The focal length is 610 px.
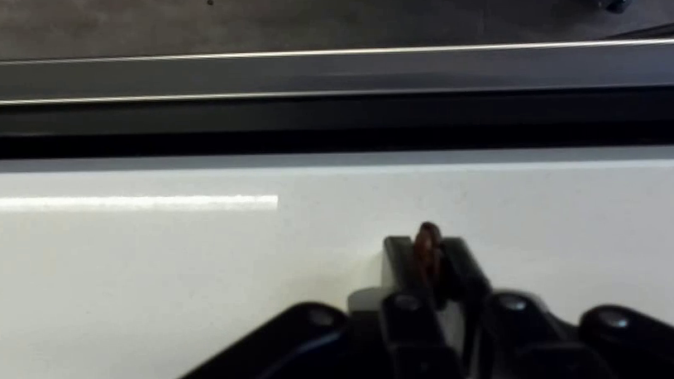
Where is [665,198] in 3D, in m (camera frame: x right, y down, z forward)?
(0.111, 0.003, 0.210)

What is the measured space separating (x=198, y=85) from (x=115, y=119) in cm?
4.1

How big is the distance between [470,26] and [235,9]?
0.401 metres

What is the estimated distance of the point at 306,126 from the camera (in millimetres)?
261

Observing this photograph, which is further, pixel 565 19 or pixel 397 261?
pixel 565 19

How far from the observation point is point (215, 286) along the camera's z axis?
218mm

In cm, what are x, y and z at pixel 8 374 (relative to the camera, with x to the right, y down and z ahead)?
(-12.6, 7.1, 22.5)

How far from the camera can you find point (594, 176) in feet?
0.685

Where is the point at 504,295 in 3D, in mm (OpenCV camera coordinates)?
(36, 23, 130)

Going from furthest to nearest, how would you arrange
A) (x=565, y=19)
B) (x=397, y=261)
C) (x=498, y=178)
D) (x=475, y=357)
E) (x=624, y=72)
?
(x=565, y=19) → (x=624, y=72) → (x=498, y=178) → (x=397, y=261) → (x=475, y=357)

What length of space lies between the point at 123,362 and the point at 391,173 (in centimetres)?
12.3

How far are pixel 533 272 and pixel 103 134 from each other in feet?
0.611

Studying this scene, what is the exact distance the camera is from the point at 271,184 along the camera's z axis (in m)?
0.211

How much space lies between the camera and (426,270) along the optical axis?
162 mm

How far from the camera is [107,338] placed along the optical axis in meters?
0.222

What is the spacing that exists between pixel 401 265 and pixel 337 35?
3.104 ft

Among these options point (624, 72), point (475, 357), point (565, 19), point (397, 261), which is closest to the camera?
point (475, 357)

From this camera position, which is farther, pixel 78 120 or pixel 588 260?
pixel 78 120

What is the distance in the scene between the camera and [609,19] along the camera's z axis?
103.0 centimetres

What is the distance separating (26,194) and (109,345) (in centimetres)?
6.3

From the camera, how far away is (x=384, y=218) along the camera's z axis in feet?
0.697

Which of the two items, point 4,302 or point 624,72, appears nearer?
point 4,302

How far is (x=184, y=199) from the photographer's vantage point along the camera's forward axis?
0.213 meters
